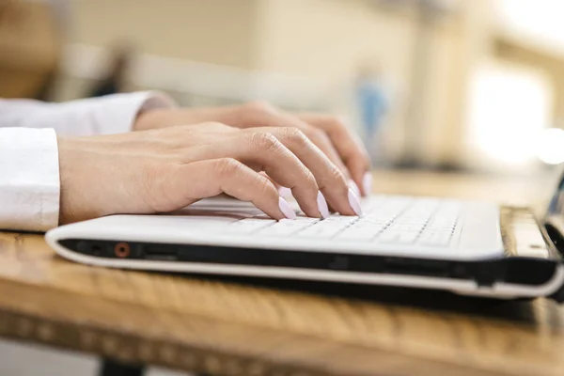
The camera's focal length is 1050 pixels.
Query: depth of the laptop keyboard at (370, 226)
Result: Around 46.5cm.
